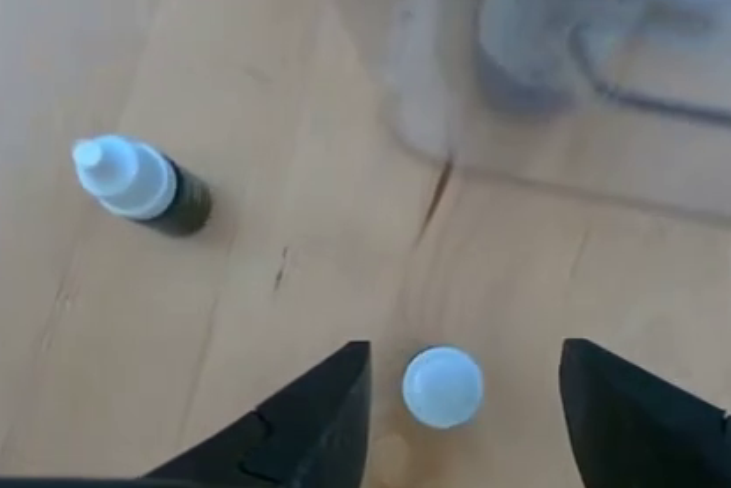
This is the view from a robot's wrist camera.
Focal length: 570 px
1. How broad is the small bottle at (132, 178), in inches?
0.7 inches
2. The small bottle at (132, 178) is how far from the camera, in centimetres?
12.8 centimetres
